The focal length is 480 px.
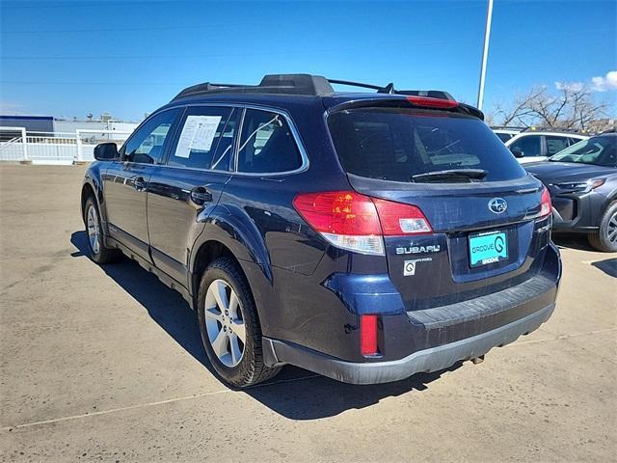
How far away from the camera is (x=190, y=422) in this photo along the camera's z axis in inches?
106

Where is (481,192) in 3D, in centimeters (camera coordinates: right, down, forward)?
(93, -21, 259)

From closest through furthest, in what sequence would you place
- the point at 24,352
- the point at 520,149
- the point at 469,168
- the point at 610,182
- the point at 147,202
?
the point at 469,168
the point at 24,352
the point at 147,202
the point at 610,182
the point at 520,149

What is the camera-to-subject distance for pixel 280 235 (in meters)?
2.53

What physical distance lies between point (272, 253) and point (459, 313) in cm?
102

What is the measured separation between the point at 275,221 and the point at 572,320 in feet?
10.8

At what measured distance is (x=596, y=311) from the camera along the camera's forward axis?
467cm

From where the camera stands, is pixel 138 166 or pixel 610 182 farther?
pixel 610 182

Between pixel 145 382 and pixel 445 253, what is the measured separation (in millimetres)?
2072

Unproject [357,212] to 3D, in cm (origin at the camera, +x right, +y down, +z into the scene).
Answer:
(23, -9, 225)

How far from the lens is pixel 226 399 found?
116 inches

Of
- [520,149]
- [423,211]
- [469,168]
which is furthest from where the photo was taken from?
[520,149]

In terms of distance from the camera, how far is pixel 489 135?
3174 millimetres

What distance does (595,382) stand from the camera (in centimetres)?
332

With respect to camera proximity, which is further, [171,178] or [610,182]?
[610,182]

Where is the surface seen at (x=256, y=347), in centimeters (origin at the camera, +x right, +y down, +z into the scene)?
(-30, 67, 276)

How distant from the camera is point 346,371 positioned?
2.29 m

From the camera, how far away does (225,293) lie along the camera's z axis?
304 cm

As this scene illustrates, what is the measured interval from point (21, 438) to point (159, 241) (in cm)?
178

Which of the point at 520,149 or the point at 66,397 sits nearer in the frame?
the point at 66,397

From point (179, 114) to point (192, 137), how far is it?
1.54 feet

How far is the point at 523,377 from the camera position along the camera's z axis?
131 inches

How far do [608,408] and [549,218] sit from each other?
1232 millimetres
